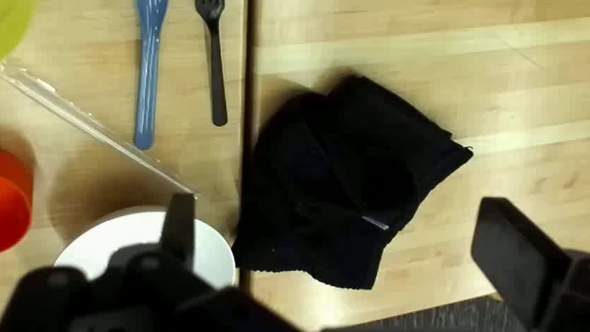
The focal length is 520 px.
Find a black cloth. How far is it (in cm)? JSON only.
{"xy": [354, 156], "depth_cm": 49.2}
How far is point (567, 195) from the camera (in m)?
0.712
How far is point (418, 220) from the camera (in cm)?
65.2
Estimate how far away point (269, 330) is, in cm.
8.8
